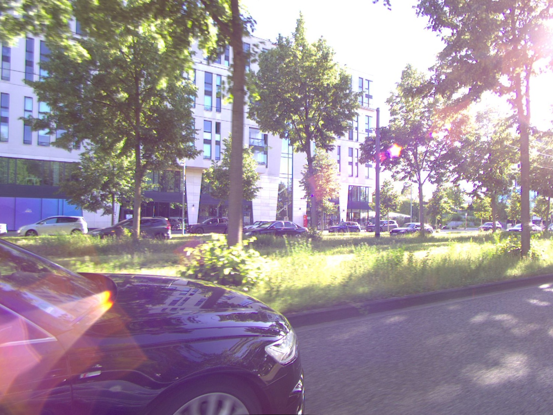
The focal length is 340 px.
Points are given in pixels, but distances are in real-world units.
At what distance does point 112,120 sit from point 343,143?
142ft

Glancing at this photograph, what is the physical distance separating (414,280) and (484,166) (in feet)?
88.2

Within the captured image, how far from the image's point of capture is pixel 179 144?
17.2 meters

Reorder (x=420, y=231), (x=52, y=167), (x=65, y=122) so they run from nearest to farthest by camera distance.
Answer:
1. (x=65, y=122)
2. (x=420, y=231)
3. (x=52, y=167)

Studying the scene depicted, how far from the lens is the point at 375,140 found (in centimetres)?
2304

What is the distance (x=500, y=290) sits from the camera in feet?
22.7

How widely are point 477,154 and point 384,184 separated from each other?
11.9m

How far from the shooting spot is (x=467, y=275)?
730 cm

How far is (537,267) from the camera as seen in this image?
28.3 feet

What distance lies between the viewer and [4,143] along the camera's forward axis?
32663 mm

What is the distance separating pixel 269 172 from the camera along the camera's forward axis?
47609mm

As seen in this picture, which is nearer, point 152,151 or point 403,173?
point 152,151

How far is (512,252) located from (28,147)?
131ft

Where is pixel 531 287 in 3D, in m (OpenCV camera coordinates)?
(5.53, 1.66, 7.36)

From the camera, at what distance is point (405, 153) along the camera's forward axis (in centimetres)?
2345

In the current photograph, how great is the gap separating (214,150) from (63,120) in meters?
25.9

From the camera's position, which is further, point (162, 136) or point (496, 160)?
point (496, 160)

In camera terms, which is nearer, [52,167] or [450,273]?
[450,273]

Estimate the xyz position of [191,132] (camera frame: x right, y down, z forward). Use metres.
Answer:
(-4.16, -3.51, 16.64)

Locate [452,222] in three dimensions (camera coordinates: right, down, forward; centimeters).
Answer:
(3747, 312, 7224)

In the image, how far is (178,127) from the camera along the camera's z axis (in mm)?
15241

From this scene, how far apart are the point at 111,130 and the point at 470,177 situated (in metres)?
31.7

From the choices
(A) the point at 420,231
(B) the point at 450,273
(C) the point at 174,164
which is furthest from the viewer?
(A) the point at 420,231
